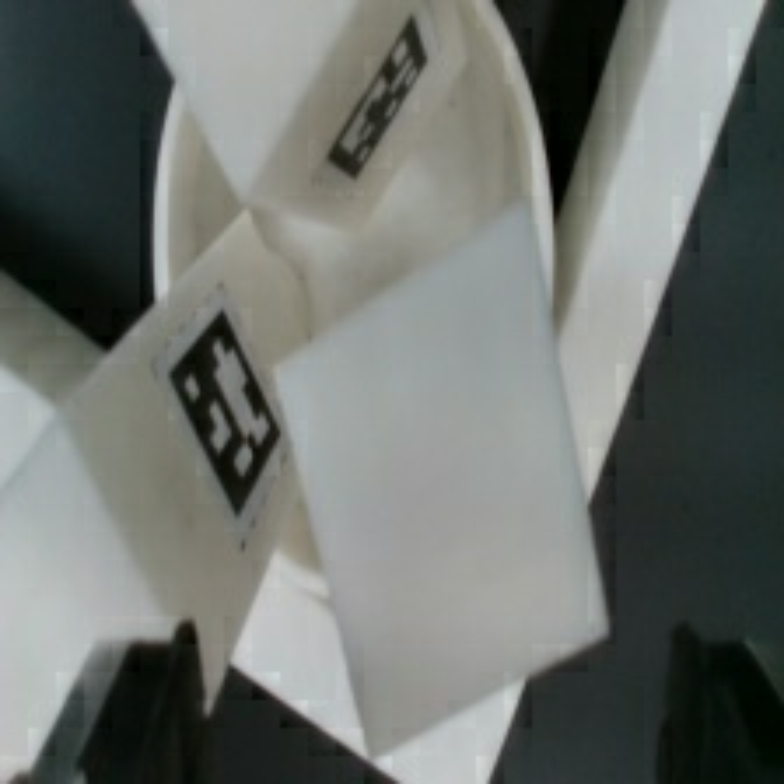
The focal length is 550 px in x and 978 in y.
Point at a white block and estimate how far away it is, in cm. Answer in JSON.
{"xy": [435, 446], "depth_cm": 7.1}
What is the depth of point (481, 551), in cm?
7.3
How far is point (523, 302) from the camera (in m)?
0.07
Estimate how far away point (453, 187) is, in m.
0.15
